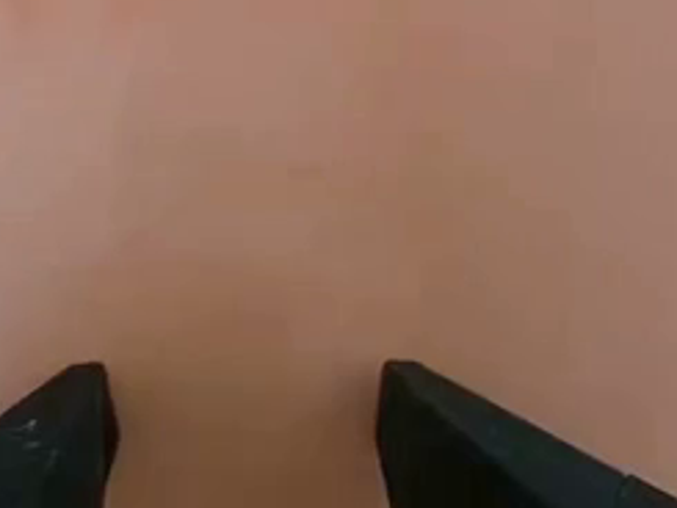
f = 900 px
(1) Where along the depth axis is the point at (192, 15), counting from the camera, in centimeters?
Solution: 10.8 centimeters.
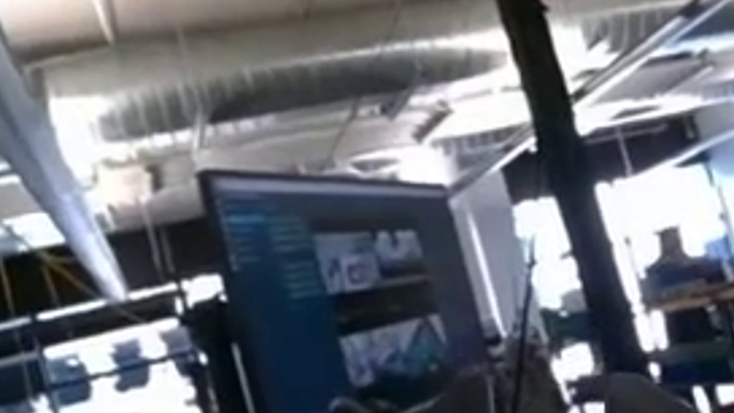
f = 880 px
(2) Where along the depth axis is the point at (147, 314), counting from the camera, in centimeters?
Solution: 511.1 centimeters.
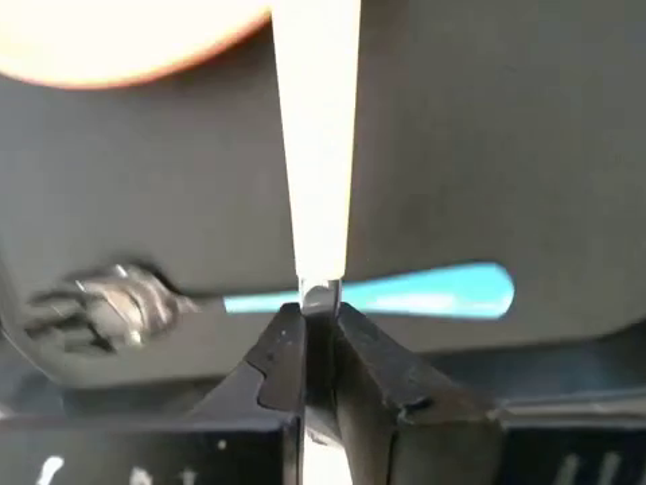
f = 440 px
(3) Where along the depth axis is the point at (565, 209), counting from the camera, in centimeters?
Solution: 15.7 centimeters.
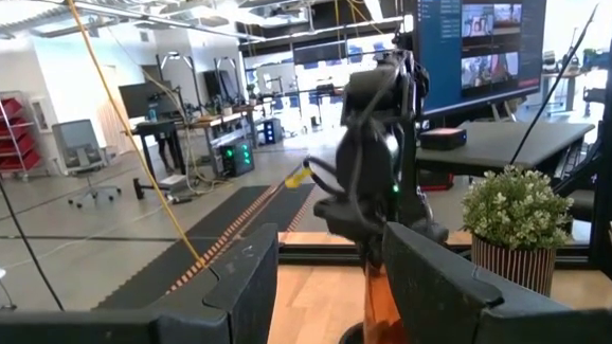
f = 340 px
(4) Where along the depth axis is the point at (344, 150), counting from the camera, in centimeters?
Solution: 36.4 centimeters.
